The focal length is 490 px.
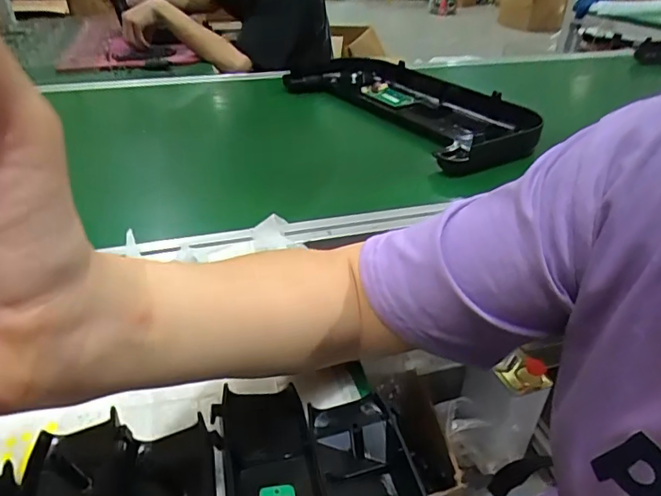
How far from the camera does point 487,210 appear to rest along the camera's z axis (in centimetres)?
27.3

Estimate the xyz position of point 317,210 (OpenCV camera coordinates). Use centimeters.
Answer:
(-3.3, -9.4, 124.4)

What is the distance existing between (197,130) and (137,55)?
0.684 feet

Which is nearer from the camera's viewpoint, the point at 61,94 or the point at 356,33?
the point at 61,94

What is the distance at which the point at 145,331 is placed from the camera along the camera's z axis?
0.18 meters

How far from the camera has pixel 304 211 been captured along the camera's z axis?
1.24 metres

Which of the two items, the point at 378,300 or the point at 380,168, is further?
the point at 380,168

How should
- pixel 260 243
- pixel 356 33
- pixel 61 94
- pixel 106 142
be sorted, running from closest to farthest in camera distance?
pixel 260 243 → pixel 61 94 → pixel 106 142 → pixel 356 33

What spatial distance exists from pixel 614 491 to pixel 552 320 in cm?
8.5

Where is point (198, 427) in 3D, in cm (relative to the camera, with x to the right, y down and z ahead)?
(-8.0, 10.9, 29.9)

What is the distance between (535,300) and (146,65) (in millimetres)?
1043

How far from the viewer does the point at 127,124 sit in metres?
1.05

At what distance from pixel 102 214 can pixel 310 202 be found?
1.839 ft

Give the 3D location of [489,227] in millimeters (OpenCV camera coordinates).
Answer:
(86, -11, 268)

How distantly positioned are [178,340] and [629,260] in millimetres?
195

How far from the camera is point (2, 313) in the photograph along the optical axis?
129 mm

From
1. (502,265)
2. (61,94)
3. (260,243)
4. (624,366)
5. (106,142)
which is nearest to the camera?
(624,366)

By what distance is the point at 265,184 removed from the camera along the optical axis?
1154 millimetres

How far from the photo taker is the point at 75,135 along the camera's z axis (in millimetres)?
1064

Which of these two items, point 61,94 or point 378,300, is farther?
point 61,94

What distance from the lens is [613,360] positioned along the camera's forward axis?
0.23m

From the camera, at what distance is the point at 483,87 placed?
1.05m

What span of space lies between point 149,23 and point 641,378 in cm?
122.6
